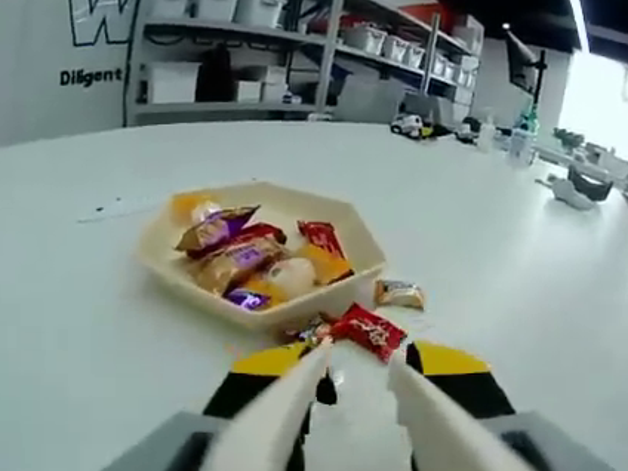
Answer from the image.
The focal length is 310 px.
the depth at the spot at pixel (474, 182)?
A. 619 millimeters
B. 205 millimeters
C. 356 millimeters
A

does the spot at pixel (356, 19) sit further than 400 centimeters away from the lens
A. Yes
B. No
B

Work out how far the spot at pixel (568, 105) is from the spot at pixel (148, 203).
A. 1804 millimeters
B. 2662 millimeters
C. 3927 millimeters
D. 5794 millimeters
D

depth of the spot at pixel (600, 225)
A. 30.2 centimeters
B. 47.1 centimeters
B

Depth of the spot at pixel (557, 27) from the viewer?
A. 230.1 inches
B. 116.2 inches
B

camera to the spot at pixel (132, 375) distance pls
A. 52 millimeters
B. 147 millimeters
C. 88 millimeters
B

